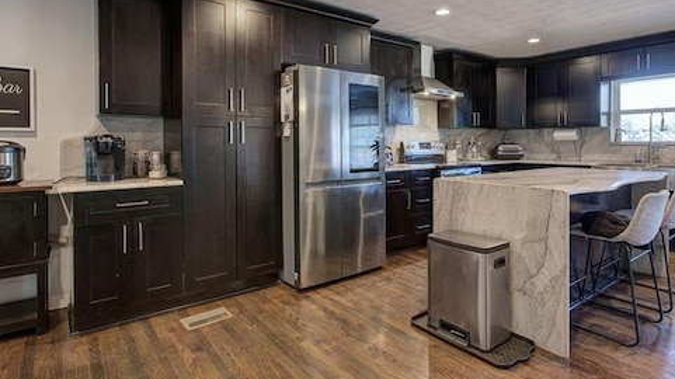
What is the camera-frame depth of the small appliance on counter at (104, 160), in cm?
288.9
